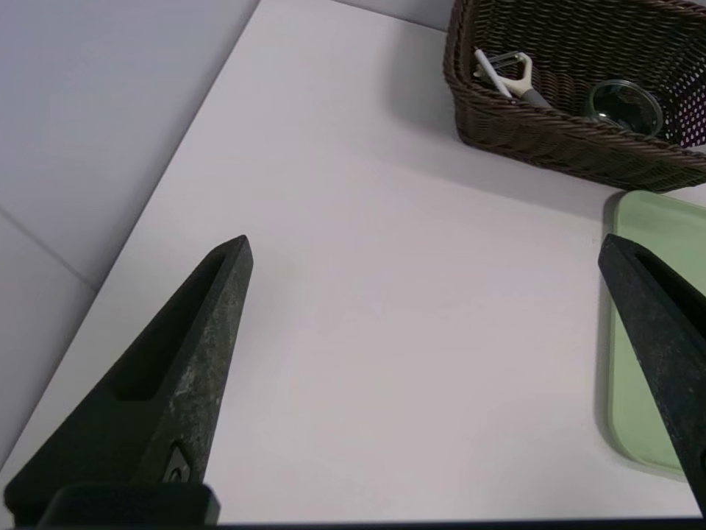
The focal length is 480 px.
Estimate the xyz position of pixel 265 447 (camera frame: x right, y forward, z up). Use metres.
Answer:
(-0.064, 0.358, -0.135)

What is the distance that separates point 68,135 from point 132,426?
32.5cm

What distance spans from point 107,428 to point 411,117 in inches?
18.77

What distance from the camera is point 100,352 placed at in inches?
14.95

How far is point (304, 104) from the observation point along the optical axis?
1.638 ft

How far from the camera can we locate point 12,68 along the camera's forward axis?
0.904ft

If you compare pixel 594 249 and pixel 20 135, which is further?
pixel 594 249

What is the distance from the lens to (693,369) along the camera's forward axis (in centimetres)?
7.9

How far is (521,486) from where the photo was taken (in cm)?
35.4

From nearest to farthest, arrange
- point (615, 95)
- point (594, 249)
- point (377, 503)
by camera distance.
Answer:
point (377, 503)
point (594, 249)
point (615, 95)

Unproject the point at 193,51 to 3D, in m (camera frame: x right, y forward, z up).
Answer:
(-0.153, 0.467, 0.206)

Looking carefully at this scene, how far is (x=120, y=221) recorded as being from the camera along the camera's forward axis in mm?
428

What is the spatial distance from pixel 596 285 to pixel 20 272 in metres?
0.457

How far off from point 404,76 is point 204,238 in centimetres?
28.3

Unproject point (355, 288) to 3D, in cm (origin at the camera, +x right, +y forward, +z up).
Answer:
(0.3, 41.5, -2.0)

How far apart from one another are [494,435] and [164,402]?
0.346 meters

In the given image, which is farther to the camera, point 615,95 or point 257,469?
point 615,95

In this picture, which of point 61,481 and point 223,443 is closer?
point 61,481

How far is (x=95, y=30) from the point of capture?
0.329 meters

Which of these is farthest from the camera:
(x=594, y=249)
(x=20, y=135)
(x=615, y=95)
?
(x=615, y=95)

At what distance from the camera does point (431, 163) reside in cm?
47.6

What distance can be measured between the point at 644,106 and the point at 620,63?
0.228 feet

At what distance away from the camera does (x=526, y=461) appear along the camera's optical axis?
361mm
